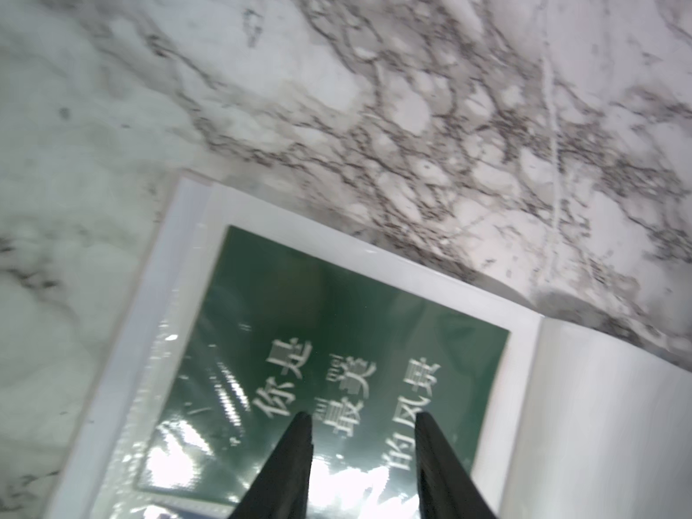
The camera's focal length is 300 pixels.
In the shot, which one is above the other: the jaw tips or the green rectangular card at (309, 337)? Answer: The green rectangular card at (309, 337).
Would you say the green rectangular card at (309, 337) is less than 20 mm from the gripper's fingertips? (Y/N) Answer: N.
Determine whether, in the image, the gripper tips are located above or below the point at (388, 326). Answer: Below.
